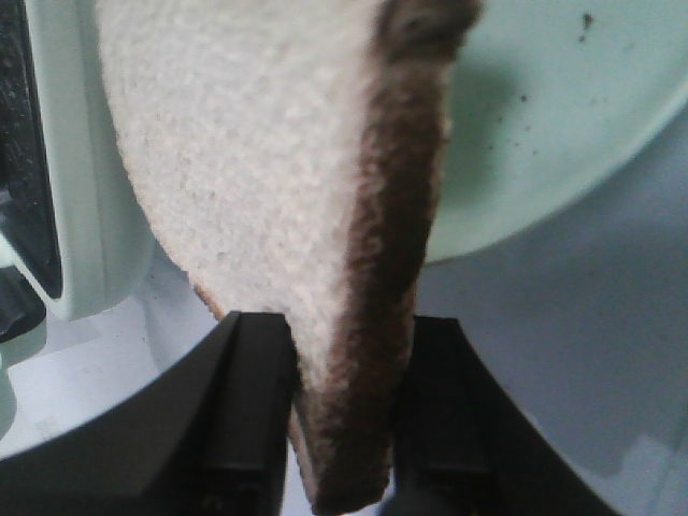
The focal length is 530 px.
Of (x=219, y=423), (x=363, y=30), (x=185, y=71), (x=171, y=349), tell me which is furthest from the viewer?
(x=171, y=349)

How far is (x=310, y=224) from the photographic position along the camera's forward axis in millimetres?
84

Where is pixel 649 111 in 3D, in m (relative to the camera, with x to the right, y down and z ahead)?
(0.054, -0.022, 0.095)

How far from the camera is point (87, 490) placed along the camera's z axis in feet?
0.195

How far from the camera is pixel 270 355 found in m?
0.097

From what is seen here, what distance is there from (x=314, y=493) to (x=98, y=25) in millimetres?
142

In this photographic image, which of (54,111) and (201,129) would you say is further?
(54,111)

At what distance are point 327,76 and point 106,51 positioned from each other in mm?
114

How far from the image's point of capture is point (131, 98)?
152 millimetres

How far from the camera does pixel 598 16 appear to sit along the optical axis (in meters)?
0.095

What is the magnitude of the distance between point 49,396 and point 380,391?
1.786ft

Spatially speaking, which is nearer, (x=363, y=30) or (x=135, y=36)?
(x=363, y=30)

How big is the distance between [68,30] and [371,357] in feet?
0.517

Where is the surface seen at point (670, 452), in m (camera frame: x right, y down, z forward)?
(0.066, 0.044, 0.108)

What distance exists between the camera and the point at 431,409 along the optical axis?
0.276 feet

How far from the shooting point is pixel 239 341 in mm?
101

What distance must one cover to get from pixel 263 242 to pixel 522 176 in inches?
2.20

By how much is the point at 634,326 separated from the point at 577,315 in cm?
1.1

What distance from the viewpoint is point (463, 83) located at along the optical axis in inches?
4.64

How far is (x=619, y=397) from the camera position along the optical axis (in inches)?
4.45

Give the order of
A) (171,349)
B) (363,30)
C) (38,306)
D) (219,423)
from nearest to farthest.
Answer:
(363,30) → (219,423) → (38,306) → (171,349)

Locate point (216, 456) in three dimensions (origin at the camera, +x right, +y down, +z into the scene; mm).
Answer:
(-19, 32, 77)

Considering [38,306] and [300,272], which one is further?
[38,306]
